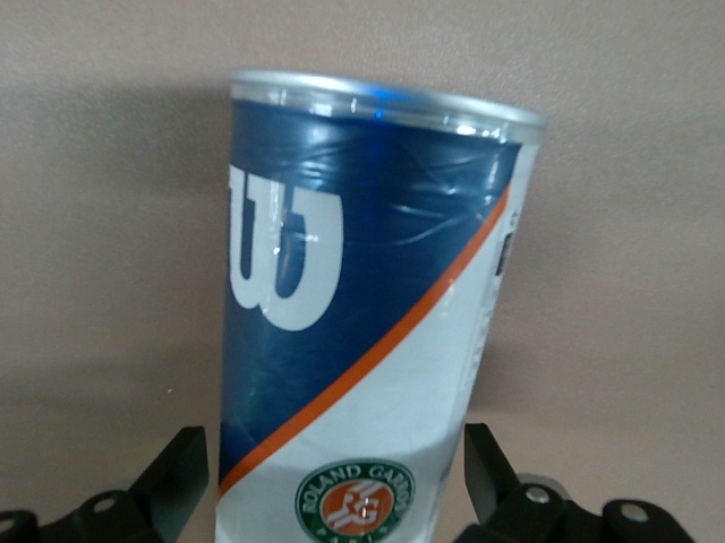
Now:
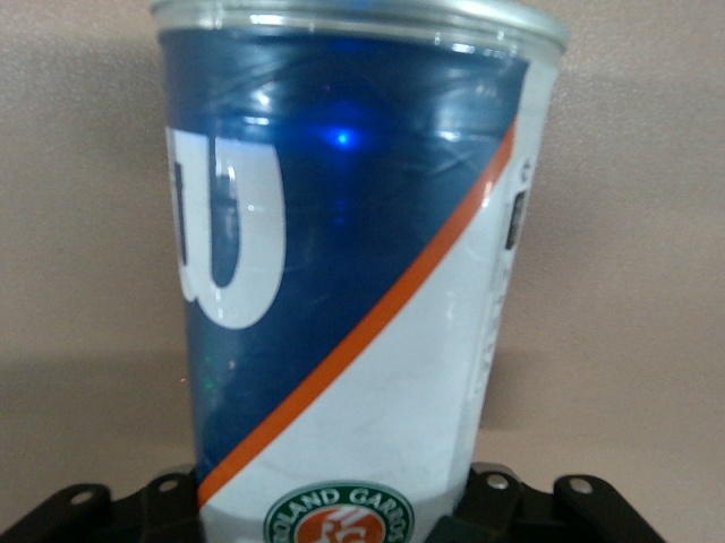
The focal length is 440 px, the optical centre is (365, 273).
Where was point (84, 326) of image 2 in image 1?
[81, 344]
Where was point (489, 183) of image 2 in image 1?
moved
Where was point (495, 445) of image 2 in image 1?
hidden
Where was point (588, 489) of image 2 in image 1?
on the gripper
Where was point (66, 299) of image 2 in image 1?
[65, 320]
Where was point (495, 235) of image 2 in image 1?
moved
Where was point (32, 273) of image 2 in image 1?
[35, 297]
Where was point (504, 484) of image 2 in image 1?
on the gripper
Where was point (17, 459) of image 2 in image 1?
[17, 471]
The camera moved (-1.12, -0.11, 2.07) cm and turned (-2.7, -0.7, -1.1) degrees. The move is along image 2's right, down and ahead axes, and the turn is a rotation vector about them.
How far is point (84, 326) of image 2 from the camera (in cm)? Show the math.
Match in image 1: (81, 344)
Lens distortion: small
Without the rotation = (81, 344) rotated by (2.7, 0.7, 1.1) degrees = (89, 317)
Parallax in y = 317 - 326 = -9 px, too small to triangulate
Depth ~ 15.5 cm
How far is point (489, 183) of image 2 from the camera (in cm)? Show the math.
Match in image 1: it moved, so can't triangulate
Depth ~ 7.8 cm
